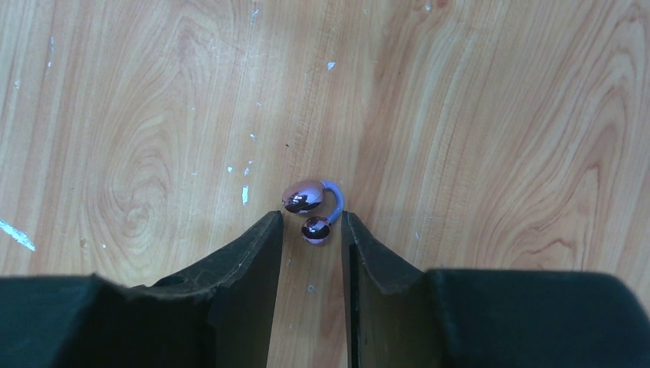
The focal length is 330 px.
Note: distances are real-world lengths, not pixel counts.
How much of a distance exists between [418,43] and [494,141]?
0.059 m

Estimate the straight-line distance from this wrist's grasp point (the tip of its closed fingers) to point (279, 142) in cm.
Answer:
3.8

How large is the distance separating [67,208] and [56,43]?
0.071 m

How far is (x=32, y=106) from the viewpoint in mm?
141

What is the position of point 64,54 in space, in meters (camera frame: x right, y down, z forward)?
(-0.111, -0.055, 0.140)

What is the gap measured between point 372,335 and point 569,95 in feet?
0.538

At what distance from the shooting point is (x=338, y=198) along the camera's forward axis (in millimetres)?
152

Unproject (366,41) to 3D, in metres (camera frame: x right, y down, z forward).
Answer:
(0.020, -0.063, 0.148)

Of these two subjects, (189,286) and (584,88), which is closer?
(189,286)

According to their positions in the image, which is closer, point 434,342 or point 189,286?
point 434,342

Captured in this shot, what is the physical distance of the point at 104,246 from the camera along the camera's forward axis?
149 mm

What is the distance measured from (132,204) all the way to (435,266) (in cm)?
14.5

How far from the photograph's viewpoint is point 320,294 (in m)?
0.157

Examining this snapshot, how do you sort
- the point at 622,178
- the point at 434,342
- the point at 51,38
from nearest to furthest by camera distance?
the point at 434,342 → the point at 51,38 → the point at 622,178

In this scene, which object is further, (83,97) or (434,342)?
(83,97)

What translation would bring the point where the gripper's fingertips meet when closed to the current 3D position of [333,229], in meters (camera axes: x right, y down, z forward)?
(0.011, 0.004, 0.005)

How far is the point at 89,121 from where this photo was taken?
5.65 inches

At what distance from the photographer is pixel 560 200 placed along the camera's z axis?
161 mm

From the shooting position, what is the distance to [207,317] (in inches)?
2.24

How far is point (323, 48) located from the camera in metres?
0.147

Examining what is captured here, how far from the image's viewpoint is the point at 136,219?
0.487 feet

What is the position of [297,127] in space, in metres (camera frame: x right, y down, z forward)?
(-0.011, -0.025, 0.150)

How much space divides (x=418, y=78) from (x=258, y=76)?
7.3 cm

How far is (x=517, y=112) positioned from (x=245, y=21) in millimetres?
132

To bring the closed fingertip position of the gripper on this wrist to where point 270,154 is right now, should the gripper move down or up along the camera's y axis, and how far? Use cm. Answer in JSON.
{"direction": "up", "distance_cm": 3.1}

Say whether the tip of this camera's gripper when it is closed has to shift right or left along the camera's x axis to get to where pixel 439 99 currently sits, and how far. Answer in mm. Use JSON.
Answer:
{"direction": "right", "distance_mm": 61}

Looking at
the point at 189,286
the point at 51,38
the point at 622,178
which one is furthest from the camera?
the point at 622,178
